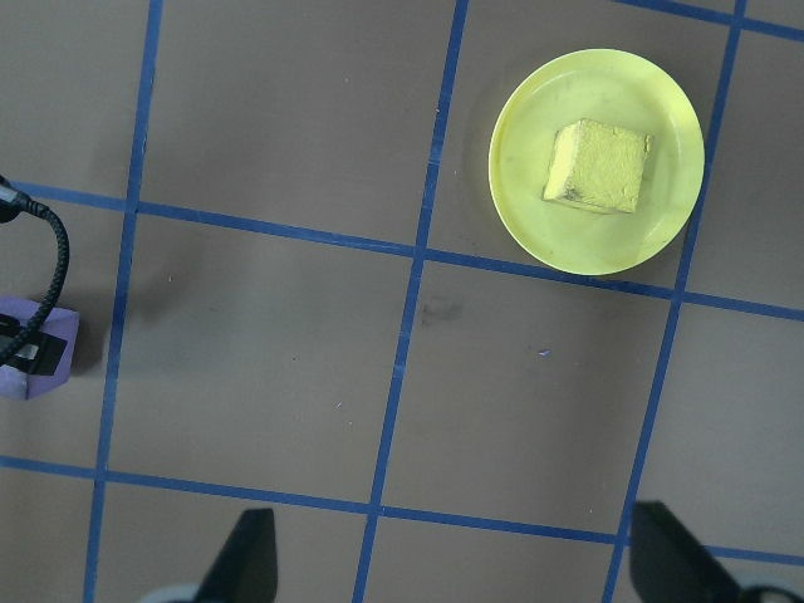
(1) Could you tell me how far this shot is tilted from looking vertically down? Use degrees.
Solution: 9°
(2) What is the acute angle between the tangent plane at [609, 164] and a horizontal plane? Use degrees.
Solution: 2°
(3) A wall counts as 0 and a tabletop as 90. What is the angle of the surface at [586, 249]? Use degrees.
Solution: 77°
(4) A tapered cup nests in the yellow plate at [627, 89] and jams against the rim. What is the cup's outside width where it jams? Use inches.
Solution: 6.9 inches
